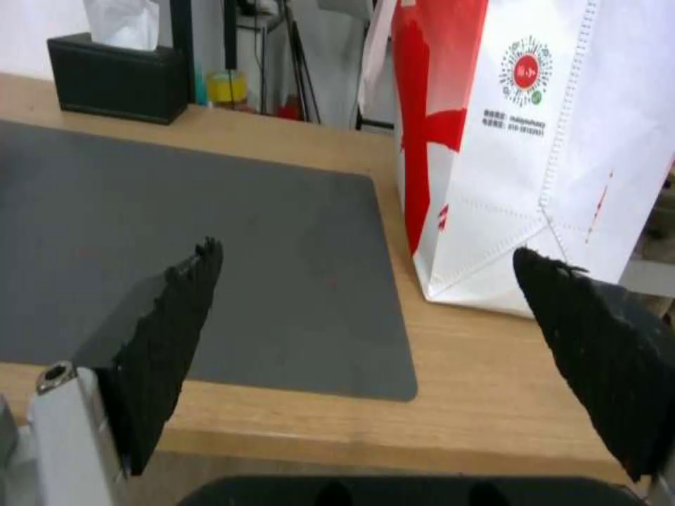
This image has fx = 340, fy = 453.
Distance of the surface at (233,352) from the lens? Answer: 32.1 cm
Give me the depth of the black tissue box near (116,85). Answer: 63.4 cm
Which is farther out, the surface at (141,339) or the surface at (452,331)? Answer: the surface at (452,331)
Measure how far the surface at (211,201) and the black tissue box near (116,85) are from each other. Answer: 32.8 cm
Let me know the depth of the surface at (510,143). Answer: 33.3 cm
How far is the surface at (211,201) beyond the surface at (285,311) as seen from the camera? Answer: 12.6 cm
